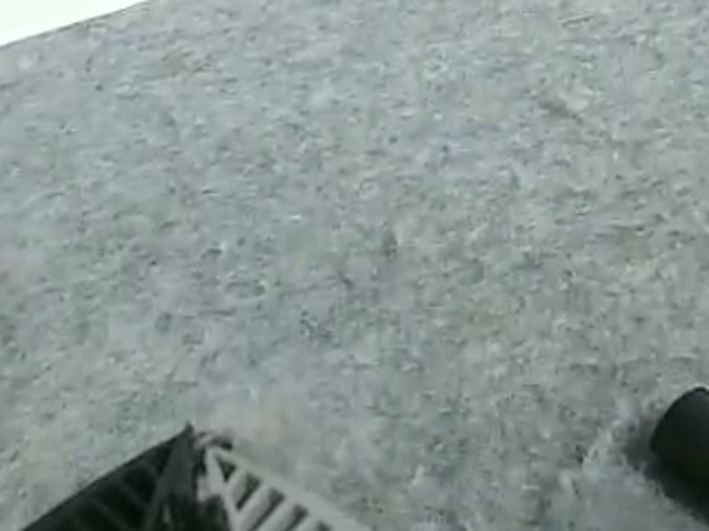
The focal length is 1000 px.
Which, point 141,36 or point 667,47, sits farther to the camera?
point 141,36

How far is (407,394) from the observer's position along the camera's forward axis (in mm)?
250

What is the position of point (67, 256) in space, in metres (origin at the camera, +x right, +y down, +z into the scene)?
(-0.092, -0.003, 0.316)

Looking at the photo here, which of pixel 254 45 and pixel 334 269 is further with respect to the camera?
pixel 254 45

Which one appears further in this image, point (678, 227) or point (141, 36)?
point (141, 36)

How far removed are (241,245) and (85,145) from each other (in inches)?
3.72

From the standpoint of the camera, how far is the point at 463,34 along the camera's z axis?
0.371 meters

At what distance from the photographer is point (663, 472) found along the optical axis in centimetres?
22.3

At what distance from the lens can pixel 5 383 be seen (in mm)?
277

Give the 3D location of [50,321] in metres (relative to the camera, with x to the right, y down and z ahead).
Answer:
(-0.092, 0.017, 0.294)

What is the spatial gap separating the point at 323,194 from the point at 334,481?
4.34 inches

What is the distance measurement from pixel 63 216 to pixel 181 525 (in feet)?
0.751

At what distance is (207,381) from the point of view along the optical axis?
26.5cm

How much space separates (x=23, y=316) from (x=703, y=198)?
0.650 ft

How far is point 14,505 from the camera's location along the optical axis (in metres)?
0.244

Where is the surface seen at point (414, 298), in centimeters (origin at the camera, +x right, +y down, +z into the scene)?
(1.6, 0.9, 27.4)

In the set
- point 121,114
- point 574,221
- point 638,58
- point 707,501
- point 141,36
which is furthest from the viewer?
point 141,36

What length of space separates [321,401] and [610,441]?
0.069 m

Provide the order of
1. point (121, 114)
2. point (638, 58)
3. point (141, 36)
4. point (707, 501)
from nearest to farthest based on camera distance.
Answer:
point (707, 501)
point (638, 58)
point (121, 114)
point (141, 36)

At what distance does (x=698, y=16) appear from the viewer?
1.155ft

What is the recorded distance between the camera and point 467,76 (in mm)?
350

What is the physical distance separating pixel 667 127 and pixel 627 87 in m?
0.025

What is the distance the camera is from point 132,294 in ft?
0.972
